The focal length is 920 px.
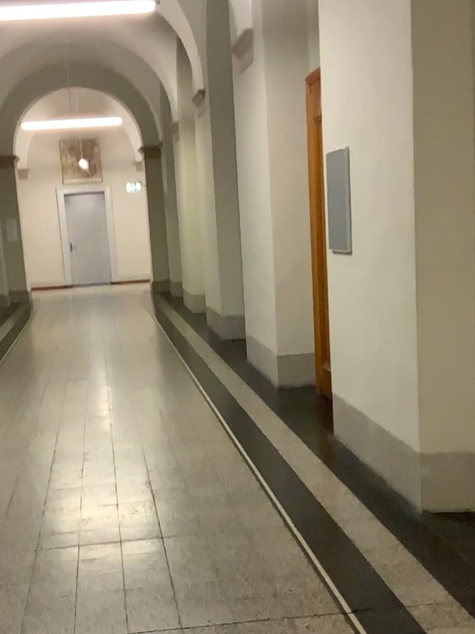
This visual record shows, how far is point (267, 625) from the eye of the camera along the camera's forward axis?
131 inches

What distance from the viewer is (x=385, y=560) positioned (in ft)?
12.8

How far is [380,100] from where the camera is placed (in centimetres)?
475

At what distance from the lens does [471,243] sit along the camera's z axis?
4.38 meters

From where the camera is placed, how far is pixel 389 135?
4696 mm

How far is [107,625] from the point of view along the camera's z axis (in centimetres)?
338

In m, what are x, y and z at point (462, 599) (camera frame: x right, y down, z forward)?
(0.84, 1.06, 3.46)

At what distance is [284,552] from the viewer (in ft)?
13.3

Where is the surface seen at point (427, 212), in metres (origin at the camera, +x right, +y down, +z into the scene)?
(0.87, -0.47, 4.37)

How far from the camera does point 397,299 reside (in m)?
4.76

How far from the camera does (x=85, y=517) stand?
465 centimetres
